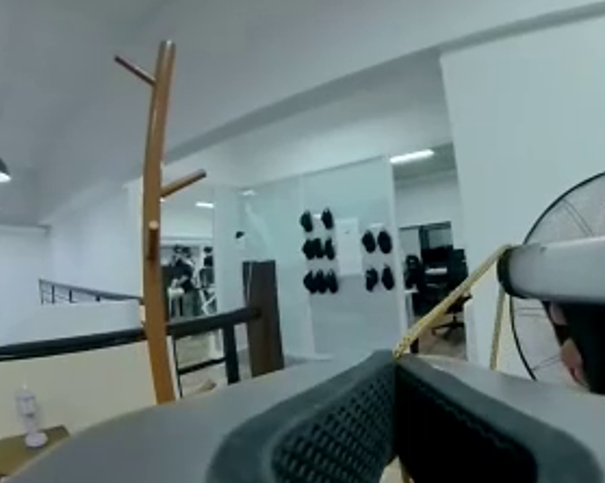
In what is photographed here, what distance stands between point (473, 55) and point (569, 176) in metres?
0.677

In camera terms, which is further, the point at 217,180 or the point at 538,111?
the point at 217,180

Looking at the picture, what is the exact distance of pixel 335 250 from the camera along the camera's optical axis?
4.029m

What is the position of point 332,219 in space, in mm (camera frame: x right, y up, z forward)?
(366, 264, 4035)

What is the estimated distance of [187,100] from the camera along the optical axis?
95.16 inches

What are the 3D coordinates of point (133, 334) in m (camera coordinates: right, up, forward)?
(-0.730, -0.405, 1.403)

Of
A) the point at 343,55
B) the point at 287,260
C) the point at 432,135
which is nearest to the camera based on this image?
the point at 343,55

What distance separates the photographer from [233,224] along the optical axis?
489.9cm

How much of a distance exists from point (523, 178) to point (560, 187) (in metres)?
0.149

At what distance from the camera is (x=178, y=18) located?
262.6 centimetres

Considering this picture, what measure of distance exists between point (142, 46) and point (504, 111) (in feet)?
11.690

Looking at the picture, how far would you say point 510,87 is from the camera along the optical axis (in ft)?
3.456

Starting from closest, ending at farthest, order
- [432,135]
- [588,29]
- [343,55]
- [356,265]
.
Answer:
[588,29]
[343,55]
[432,135]
[356,265]

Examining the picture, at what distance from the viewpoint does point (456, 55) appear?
119.0 centimetres

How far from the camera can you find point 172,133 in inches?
99.95

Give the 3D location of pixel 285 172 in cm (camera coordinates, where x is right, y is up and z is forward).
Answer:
(-24.9, 92.3, 439.2)

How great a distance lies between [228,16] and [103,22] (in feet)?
5.877

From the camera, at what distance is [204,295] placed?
18.918ft

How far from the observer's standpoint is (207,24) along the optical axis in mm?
2329

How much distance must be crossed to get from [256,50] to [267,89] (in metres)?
0.345

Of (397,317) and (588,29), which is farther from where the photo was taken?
(397,317)

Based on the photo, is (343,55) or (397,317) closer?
(343,55)

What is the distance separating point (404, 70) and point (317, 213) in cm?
280.1
